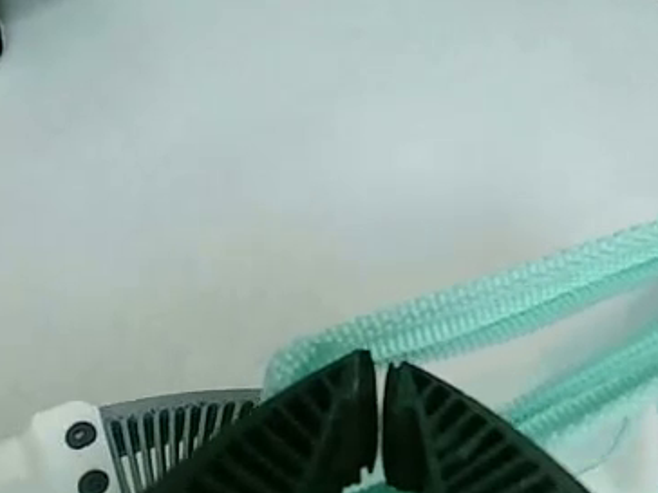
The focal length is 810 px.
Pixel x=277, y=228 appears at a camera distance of 35.9 centimeters.
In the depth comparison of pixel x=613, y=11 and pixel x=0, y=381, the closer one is pixel x=0, y=381.
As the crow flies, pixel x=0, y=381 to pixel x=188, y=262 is 8.4 centimeters.
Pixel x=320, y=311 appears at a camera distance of 33.8 centimeters.
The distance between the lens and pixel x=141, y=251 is 35.8 centimeters.
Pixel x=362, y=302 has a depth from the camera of 33.8 centimeters.
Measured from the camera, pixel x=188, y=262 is 35.4 centimeters away.
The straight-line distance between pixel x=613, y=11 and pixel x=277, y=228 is 20.8 centimeters.
